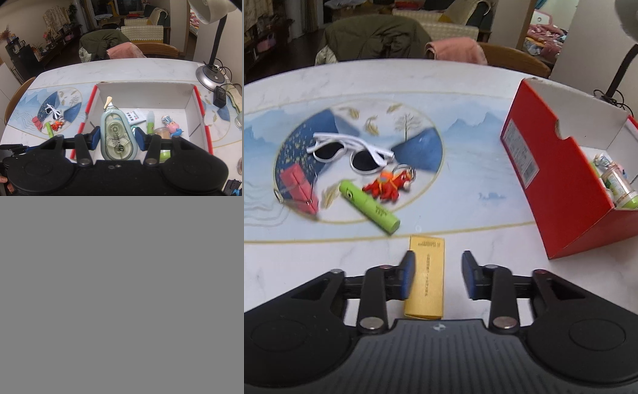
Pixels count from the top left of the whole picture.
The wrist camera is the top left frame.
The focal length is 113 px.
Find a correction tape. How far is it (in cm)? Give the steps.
Pixel: (118, 132)
Endpoints: (100, 128), (130, 128)
Size in the image = 130 - 100 = 30 px
Physical size ~ 3.7 cm
Depth = focal length * physical size / size in the image = 113 * 3.7 / 30 = 13.9 cm
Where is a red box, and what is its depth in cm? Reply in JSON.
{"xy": [199, 105], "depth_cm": 22.0}
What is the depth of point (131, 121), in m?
0.321
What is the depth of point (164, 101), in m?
0.326
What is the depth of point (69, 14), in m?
3.059
